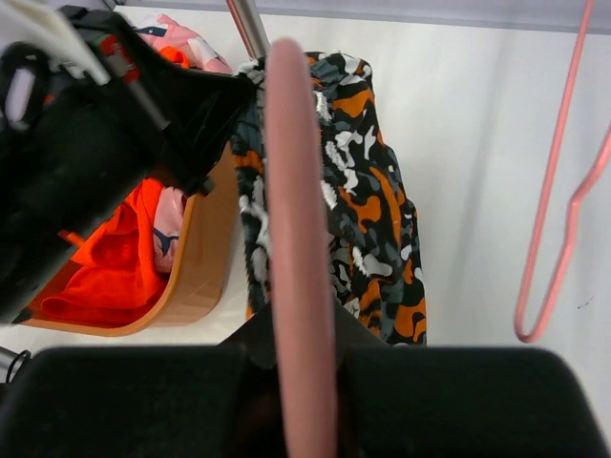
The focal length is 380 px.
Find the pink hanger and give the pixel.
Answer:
(286, 142)

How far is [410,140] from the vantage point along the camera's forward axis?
569 millimetres

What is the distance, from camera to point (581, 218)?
19.19 inches

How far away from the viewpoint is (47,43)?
0.502 feet

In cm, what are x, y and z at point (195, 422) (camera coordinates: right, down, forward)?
(-0.9, 1.5, 3.0)

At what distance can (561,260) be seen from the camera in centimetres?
47.2

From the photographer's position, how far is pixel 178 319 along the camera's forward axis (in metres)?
0.464

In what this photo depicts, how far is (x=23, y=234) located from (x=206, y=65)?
36.2cm

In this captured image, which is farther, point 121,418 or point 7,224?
point 7,224

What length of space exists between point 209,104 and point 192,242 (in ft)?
0.737

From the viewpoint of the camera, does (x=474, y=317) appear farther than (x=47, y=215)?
Yes

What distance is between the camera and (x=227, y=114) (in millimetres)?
249

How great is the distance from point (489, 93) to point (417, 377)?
63.5cm

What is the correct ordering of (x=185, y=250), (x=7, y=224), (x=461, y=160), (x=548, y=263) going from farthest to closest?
(x=461, y=160) → (x=548, y=263) → (x=185, y=250) → (x=7, y=224)

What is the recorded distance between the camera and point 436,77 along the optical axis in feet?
1.937

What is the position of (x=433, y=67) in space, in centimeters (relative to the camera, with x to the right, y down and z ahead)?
(20.0, -26.7, 59.6)

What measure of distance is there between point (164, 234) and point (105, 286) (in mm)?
132

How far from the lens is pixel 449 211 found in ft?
1.727
